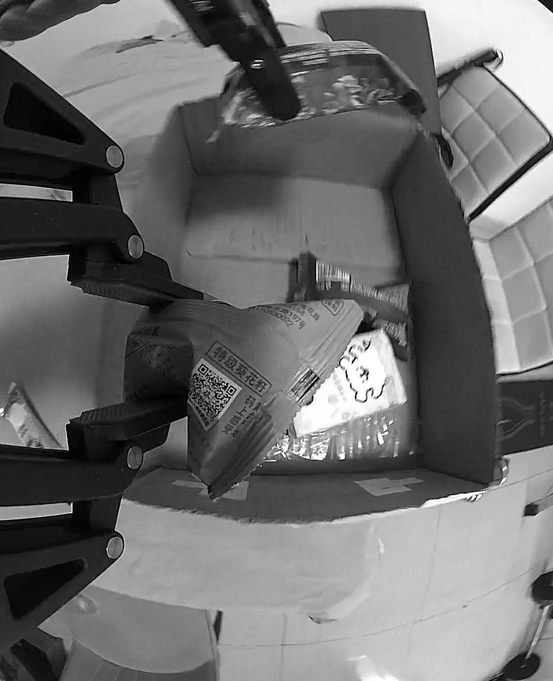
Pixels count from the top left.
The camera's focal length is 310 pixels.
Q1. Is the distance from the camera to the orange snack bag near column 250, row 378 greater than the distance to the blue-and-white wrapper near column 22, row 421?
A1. No.

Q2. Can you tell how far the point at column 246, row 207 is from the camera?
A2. 317 millimetres.

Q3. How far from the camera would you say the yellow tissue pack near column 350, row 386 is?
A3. 223 millimetres.

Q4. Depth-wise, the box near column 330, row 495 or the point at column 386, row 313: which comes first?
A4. The box near column 330, row 495.

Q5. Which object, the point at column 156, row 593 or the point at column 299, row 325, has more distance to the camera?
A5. The point at column 156, row 593.

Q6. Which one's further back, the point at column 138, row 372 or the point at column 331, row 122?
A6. The point at column 331, row 122.

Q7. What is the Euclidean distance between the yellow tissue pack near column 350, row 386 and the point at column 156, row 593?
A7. 280 millimetres.

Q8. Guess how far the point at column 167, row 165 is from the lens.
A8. 229 millimetres.

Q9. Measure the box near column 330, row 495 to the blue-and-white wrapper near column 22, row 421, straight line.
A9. 295 millimetres.

